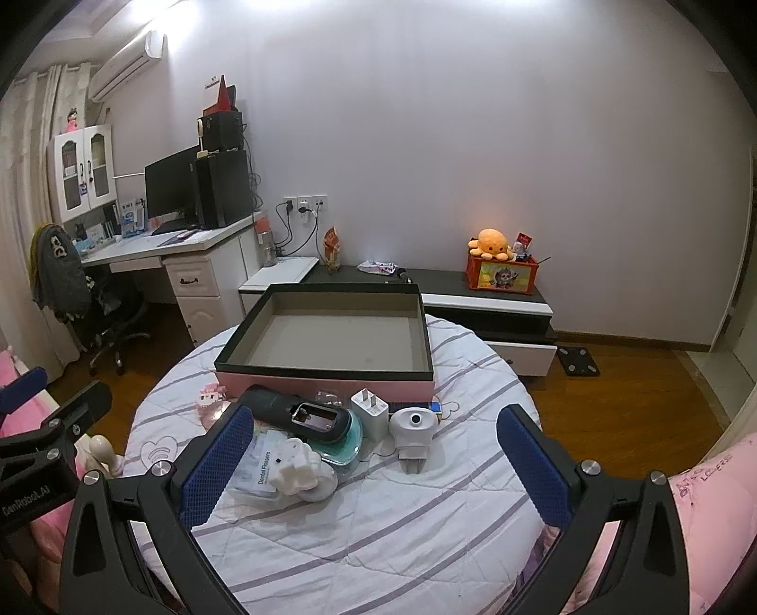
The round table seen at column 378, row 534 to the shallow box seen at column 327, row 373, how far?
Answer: The shallow box seen at column 327, row 373 lies at a distance from the round table seen at column 378, row 534 of about 186 mm.
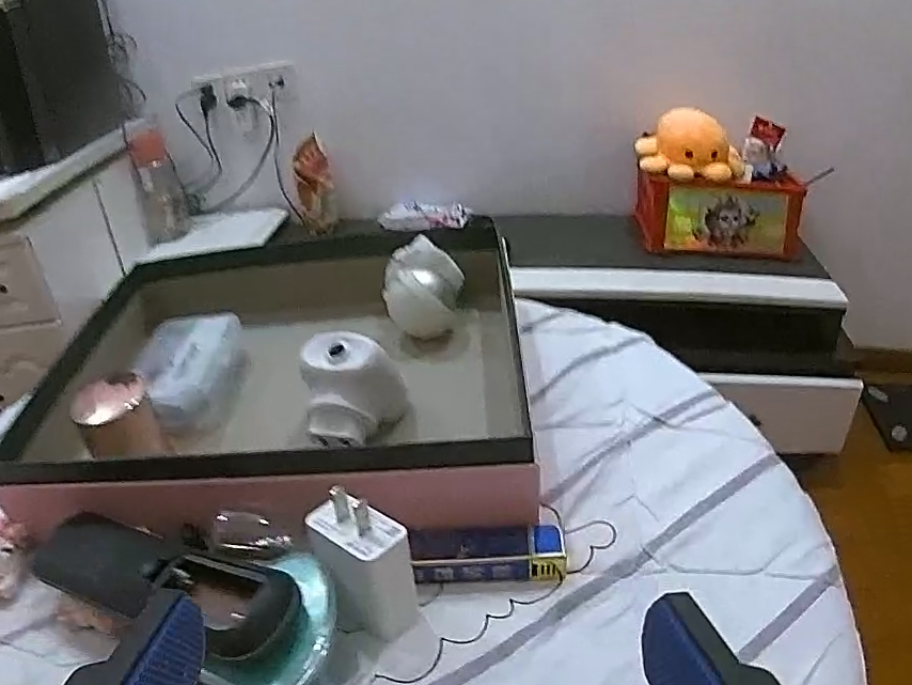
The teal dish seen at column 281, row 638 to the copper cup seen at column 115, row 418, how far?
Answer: The copper cup seen at column 115, row 418 lies at a distance from the teal dish seen at column 281, row 638 of about 162 mm.
